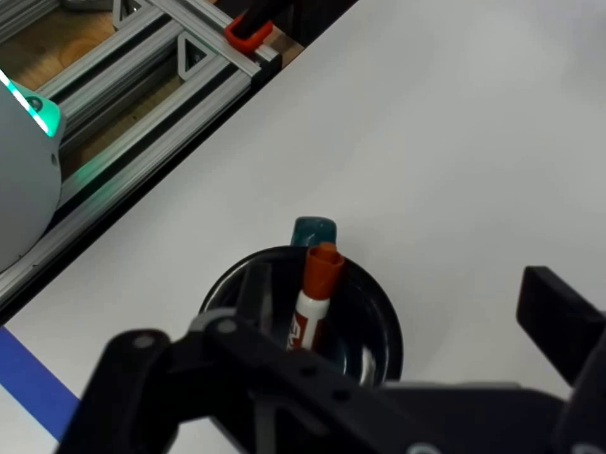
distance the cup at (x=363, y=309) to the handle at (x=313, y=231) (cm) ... 5.2
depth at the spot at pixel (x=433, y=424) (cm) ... 8.2
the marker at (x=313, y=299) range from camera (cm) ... 23.0
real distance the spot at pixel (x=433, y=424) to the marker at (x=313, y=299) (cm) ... 14.9
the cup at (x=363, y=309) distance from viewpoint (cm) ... 24.0
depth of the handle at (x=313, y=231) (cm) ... 26.2
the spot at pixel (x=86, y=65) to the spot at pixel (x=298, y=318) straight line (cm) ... 28.3
